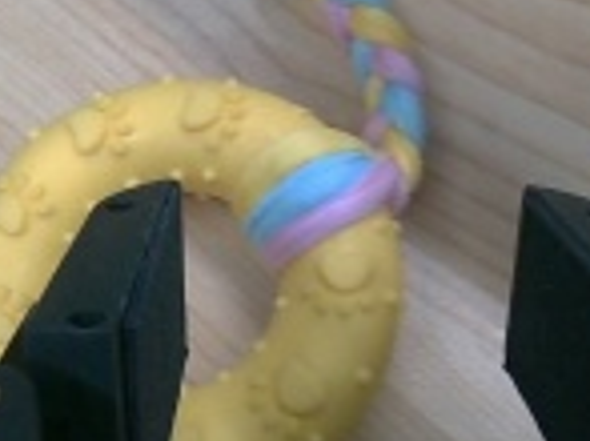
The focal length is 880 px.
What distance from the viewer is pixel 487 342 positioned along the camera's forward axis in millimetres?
144

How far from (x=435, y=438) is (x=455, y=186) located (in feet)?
0.142

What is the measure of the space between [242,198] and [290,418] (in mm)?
34

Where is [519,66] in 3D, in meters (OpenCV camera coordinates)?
(0.041, -0.028, 0.160)

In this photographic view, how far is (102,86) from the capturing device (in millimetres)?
162

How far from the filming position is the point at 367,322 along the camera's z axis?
125 mm

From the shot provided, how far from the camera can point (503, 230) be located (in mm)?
150

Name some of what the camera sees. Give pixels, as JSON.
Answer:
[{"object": "yellow ring toy", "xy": [335, 334]}]

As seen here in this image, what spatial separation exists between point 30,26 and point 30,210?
5.5 cm

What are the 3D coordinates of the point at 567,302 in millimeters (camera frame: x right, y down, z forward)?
(28, 8, 89)

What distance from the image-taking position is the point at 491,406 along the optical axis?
141mm

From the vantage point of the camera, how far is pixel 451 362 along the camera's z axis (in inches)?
5.64

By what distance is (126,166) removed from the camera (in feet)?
0.445

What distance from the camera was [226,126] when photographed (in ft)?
0.440

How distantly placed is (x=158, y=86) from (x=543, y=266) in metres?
0.071
